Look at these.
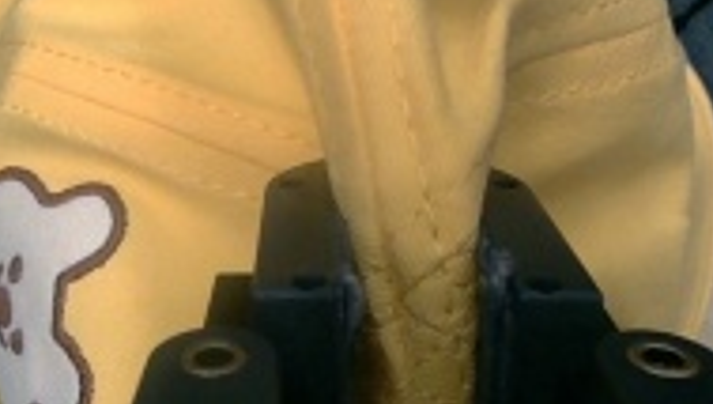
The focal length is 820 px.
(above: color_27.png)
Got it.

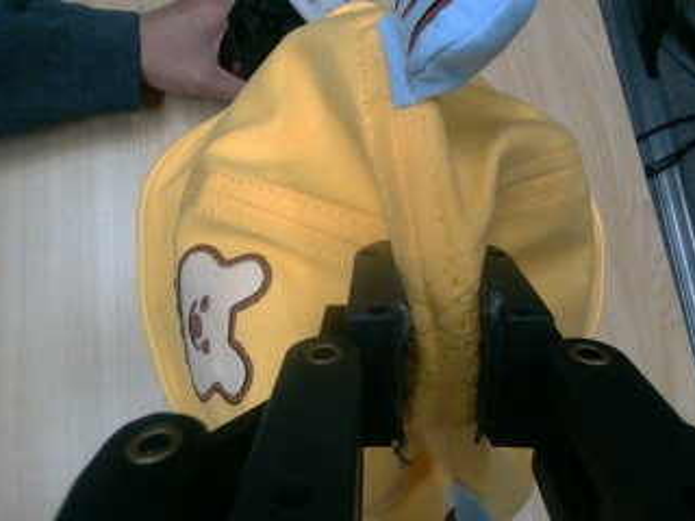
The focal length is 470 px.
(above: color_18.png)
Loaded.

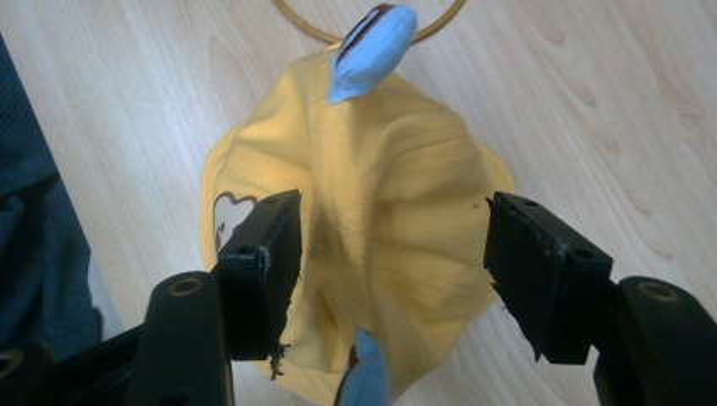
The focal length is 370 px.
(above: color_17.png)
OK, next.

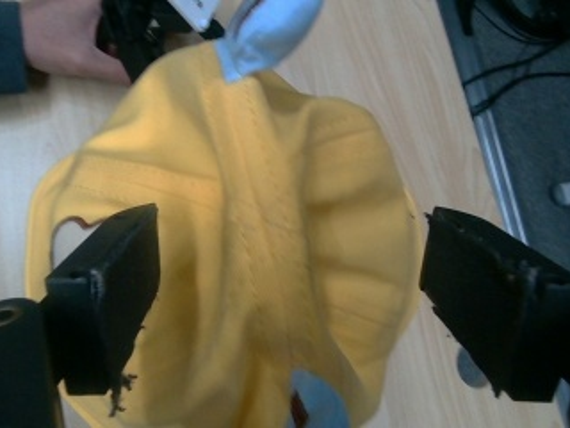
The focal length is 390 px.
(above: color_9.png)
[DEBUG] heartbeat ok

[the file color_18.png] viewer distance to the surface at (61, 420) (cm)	35
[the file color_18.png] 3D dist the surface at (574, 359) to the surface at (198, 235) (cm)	10
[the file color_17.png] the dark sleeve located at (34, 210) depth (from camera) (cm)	28
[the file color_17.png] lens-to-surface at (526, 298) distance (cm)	8
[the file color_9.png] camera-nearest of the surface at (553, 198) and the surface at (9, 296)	surface at (9, 296)
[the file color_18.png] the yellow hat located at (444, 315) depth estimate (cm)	9
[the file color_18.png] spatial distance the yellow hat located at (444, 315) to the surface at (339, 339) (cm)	2
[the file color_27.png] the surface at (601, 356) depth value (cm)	7
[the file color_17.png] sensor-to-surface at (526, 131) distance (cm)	25
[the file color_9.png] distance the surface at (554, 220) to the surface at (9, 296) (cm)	147
